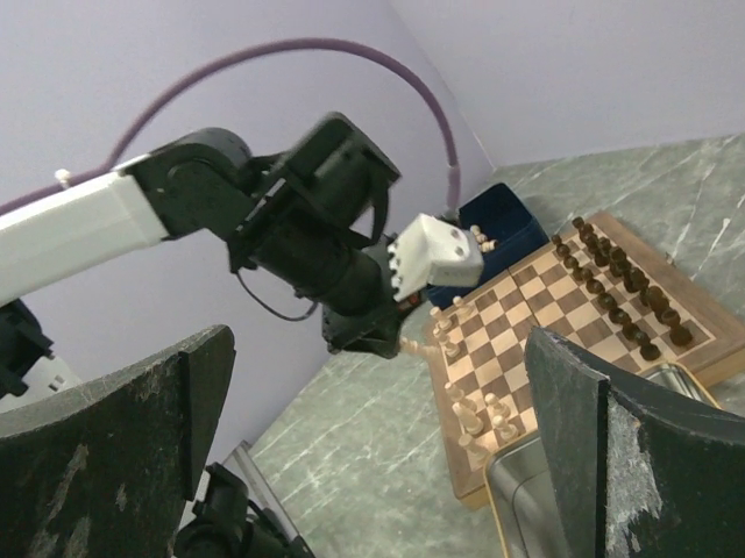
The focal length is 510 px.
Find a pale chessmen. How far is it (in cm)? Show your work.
Position in the image: (473, 423)
Opposite edges: (453, 405), (479, 431)
Apparent size = √((479 − 453)² + (431 − 405)²) = 37 px
True size ≈ 3.6 cm
Depth = focal length × true size ÷ apparent size = 510 × 3.6 ÷ 37 = 49.6 cm
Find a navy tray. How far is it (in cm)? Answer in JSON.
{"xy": [496, 212], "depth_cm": 84.0}
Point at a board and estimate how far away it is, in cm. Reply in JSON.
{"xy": [531, 297], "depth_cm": 60.5}
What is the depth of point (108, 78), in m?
0.696
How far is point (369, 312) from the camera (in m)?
0.417
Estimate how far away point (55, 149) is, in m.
0.672
